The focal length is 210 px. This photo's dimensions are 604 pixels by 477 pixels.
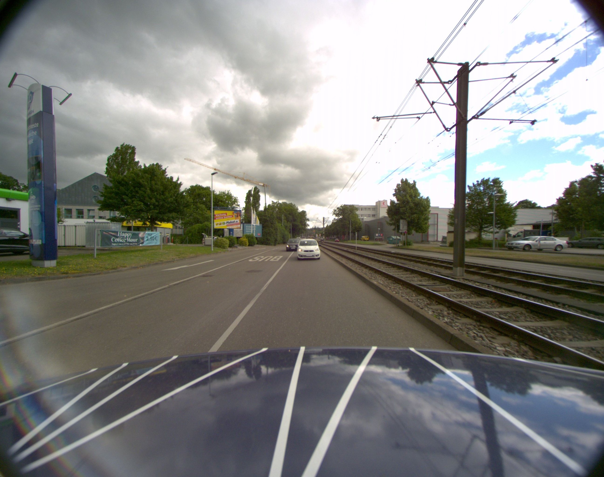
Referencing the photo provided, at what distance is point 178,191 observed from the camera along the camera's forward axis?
2137 centimetres

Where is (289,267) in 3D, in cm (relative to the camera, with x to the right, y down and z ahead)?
(-81, 151, 1226)

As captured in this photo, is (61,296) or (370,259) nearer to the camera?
(61,296)

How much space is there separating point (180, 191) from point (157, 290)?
17.1 metres

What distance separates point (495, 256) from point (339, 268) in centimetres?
1607

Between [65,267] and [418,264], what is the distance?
681 inches

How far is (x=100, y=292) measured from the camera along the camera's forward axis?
22.1ft

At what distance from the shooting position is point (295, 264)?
13.5 m

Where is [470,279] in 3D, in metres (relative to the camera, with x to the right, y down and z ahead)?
(6.27, 1.44, 7.94)

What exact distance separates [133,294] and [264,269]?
591cm

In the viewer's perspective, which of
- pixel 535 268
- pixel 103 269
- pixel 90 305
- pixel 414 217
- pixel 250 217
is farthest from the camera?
pixel 250 217

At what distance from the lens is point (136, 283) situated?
27.1ft

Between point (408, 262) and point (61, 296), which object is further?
point (408, 262)

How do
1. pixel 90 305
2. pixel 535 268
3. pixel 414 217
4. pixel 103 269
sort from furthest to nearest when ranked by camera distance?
1. pixel 414 217
2. pixel 535 268
3. pixel 103 269
4. pixel 90 305

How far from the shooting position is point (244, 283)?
27.1ft

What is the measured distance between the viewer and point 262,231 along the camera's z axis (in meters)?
44.3

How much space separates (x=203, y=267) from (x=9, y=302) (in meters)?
7.13

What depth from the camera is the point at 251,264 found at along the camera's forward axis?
47.4 ft

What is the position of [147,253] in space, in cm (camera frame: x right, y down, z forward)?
(-1119, 89, 1527)

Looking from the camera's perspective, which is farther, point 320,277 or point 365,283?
point 320,277

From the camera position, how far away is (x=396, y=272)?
9.82 meters

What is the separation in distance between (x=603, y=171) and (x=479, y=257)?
929 centimetres

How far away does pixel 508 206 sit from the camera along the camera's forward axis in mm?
25259
